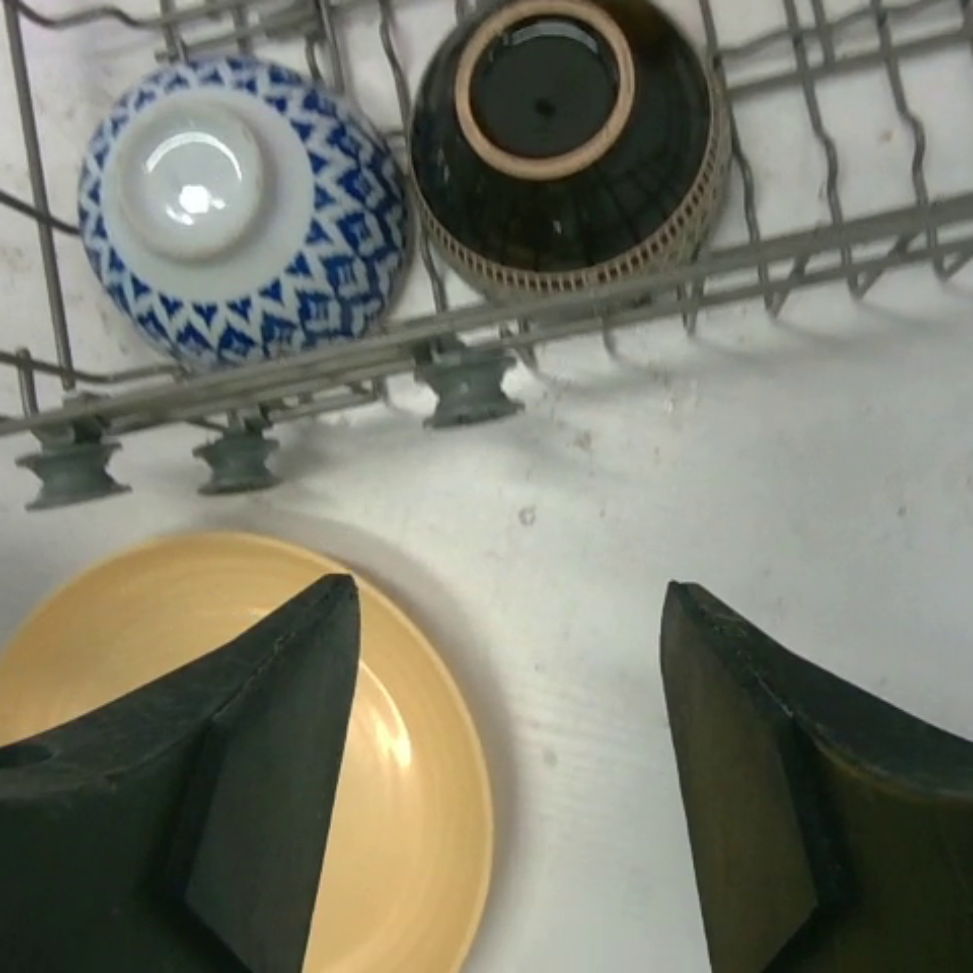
Sideways direction for the blue-white bowl at x=236, y=205 to reach alignment with the gripper, in image terms: right.
The side of the image the tan plate at x=412, y=793 must move toward to reach the blue-white bowl at x=236, y=205 is the left.
Moving the tan plate at x=412, y=793 over to the dark brown bowl at x=564, y=132 requires a horizontal shift in the frame to the right.
